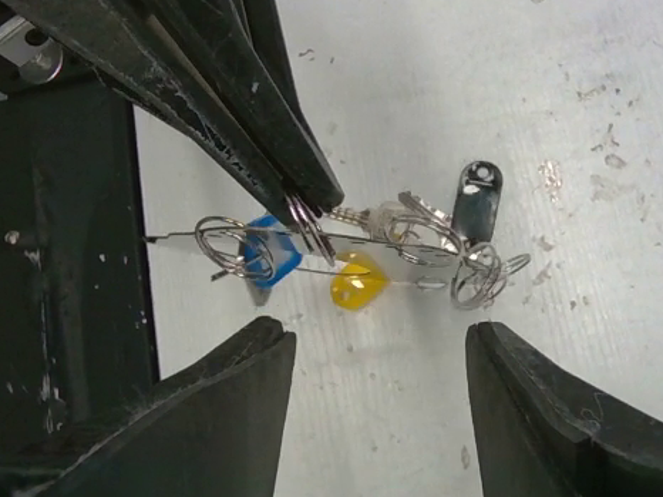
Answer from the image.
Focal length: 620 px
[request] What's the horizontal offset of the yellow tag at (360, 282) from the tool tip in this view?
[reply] left: 11 mm
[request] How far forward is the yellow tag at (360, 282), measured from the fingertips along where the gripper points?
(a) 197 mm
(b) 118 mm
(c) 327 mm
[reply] b
